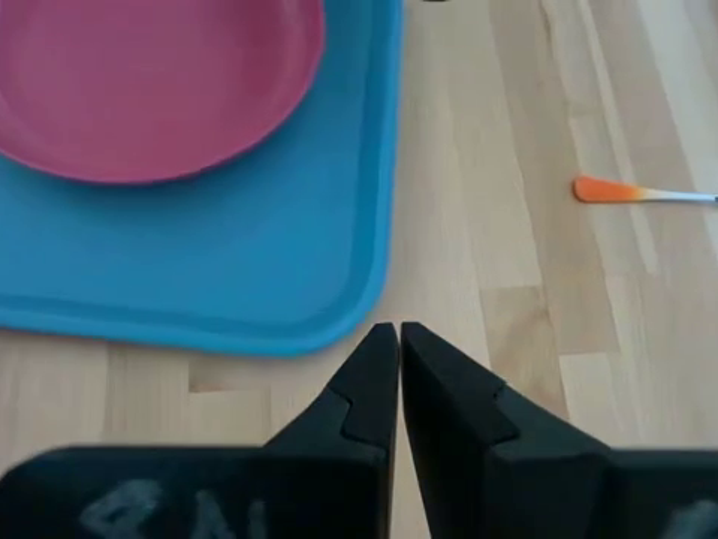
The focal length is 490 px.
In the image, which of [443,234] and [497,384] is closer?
[497,384]

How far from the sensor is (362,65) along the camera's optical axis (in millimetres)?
359

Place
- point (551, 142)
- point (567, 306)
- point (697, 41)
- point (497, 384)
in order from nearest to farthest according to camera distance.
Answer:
point (497, 384), point (567, 306), point (551, 142), point (697, 41)

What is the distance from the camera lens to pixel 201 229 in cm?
30.5

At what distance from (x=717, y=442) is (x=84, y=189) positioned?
440mm

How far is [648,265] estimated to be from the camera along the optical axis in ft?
1.16

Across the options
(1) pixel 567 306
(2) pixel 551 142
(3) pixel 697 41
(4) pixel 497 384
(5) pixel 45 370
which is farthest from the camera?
(3) pixel 697 41

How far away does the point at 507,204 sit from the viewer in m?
0.35

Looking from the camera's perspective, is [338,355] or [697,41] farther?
[697,41]

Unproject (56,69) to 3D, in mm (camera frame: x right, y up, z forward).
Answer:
(-205, 135, 319)

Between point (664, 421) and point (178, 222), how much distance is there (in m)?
0.34

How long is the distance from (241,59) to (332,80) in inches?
2.60

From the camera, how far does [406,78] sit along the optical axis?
0.37 metres

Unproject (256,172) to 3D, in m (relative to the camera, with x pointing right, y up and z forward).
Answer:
(-0.069, 0.064, 0.322)

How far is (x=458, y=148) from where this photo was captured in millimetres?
356

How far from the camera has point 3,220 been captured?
28.8cm

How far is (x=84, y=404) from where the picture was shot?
26.7 centimetres

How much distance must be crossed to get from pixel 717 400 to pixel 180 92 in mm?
418

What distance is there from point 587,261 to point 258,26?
28.9cm

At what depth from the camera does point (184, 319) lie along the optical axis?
28.5cm

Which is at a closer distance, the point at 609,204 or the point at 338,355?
the point at 338,355

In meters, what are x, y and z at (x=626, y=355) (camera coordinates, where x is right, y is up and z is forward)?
(0.179, -0.058, 0.330)

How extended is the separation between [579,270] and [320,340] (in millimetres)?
189
